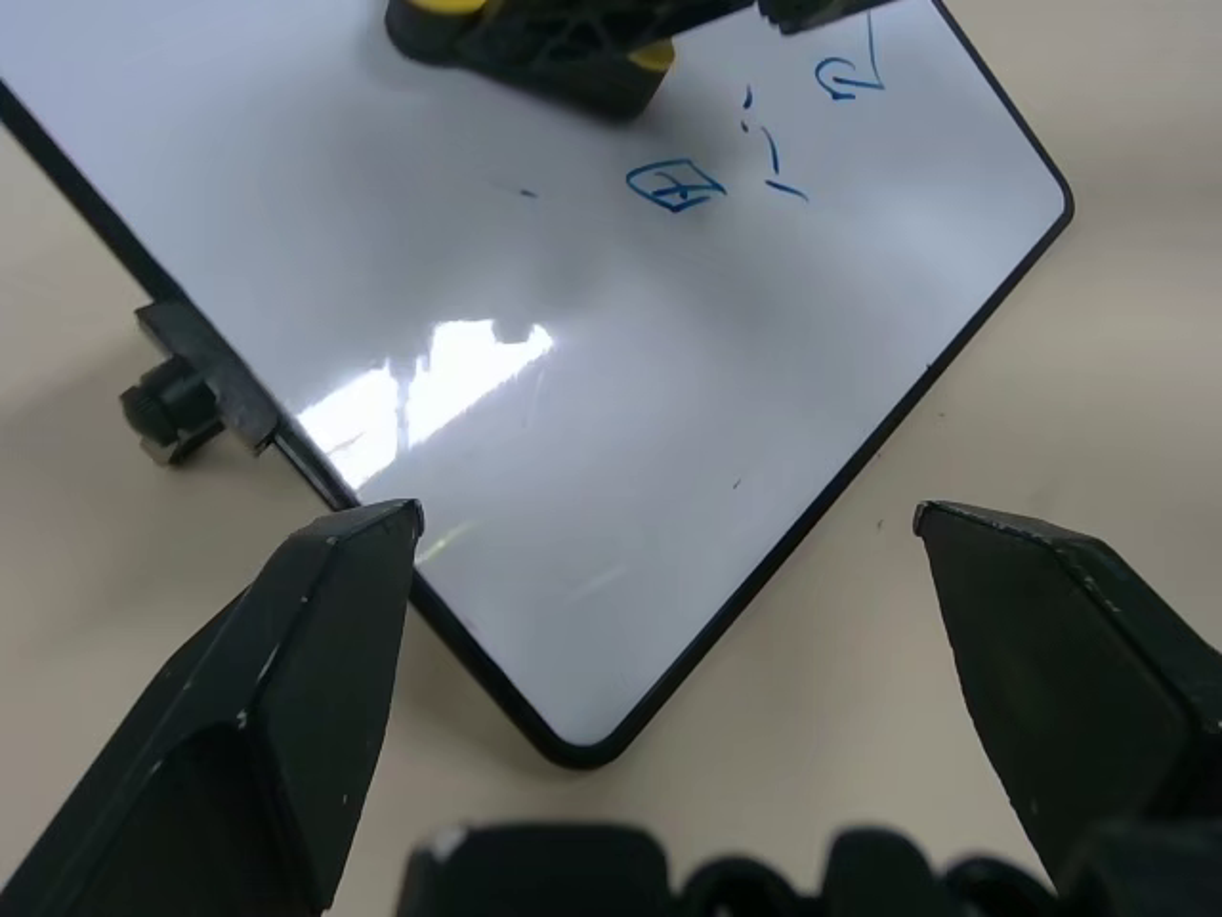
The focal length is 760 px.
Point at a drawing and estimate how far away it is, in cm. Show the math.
Position in the image: (690, 186)
Opposite edges: (668, 161), (684, 209)
Size in pixels = sqrt((684 - 668)^2 + (209 - 161)^2) = 51 px
True size ≈ 1.4 cm
Distance from the camera = focal length * true size / size in pixels = 760 * 1.4 / 51 = 20.9 cm
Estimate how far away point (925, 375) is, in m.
0.226
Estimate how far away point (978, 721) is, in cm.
8.9
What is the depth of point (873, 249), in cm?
23.0
